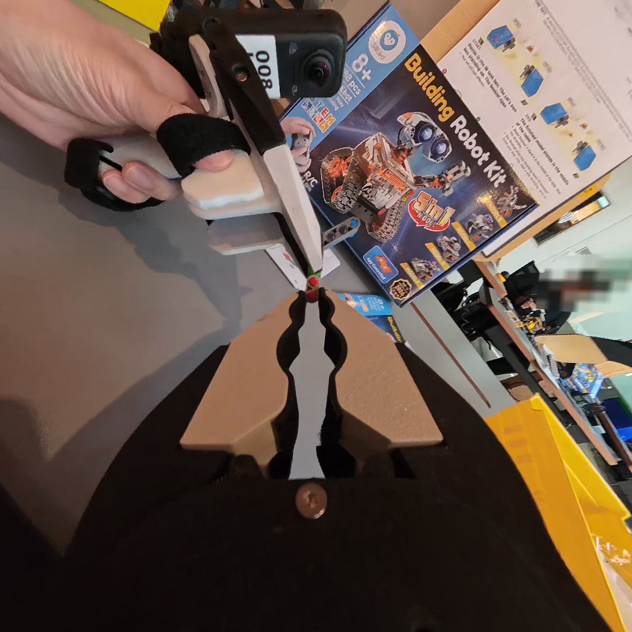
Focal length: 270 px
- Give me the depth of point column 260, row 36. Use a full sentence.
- The z-distance from the camera to point column 260, row 36 is 16.7 cm.
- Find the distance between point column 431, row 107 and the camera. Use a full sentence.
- From where the picture was taken, point column 431, row 107 is about 34.1 cm away.
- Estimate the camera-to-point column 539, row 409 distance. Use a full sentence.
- Point column 539, row 409 has a depth from the camera of 35.7 cm.
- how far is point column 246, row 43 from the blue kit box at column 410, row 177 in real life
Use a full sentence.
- The estimated distance from point column 246, row 43 to the blue kit box at column 410, row 177 is 25.7 cm.
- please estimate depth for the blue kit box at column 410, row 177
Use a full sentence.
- The blue kit box at column 410, row 177 sits 35.9 cm from the camera.
